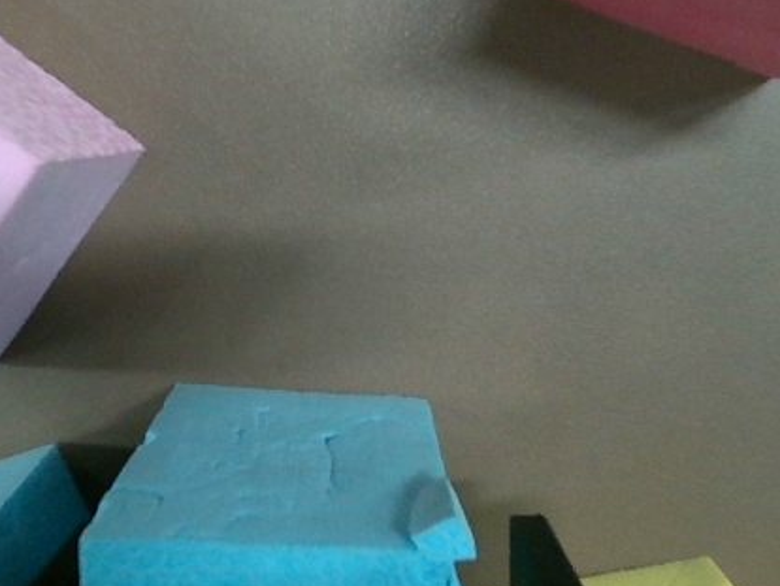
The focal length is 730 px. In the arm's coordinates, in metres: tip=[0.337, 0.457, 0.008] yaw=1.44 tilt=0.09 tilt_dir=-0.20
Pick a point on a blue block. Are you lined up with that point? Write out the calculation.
Blue block: pixel (268, 566)
Spot straight below the gripper: (315, 532)
Error right in the picture ≈ -0.003 m
Error up in the picture ≈ 0.025 m, after correcting for the viewing angle (in raw pixels, the point is below the landing spot)
Picture right, in the arm's axes = (cos(yaw), sin(yaw)) = (cos(1.44), sin(1.44)) = (0.130, 0.991)
Picture up, in the arm's axes = (-sin(yaw), cos(yaw)) = (-0.991, 0.130)
Move = error right * picture right + error up * picture up = -0.003 * (0.130, 0.991) + 0.025 * (-0.991, 0.130) = (-0.025, 0.000) m
Target = tip + move = (0.337, 0.457) + (-0.025, 0.000) = (0.312, 0.457) m
Length of the move = sqrt((-0.025)^2 + 0.000^2) = 0.025 m
Lined up (within 0.02 m)? 0.025 >= 0.02, so no
